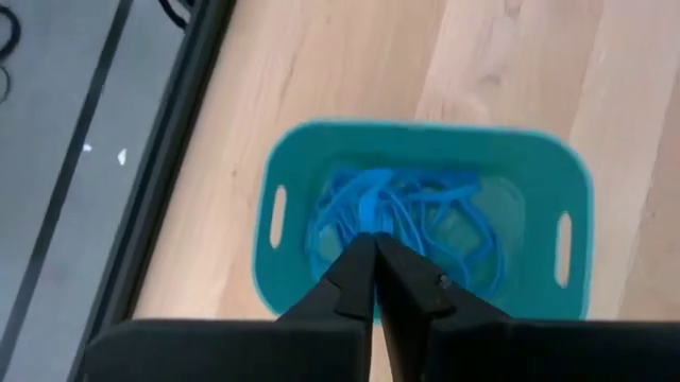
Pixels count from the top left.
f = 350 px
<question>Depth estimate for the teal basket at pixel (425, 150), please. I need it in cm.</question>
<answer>~18.8 centimeters</answer>
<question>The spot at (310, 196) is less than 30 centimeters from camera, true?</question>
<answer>Yes</answer>
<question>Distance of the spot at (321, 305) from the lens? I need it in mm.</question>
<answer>~62 millimeters</answer>
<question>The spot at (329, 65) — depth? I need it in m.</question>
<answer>~0.245 meters</answer>
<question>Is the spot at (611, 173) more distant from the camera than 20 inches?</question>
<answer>No</answer>
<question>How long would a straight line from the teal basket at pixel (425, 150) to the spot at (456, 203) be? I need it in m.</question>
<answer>~0.041 meters</answer>
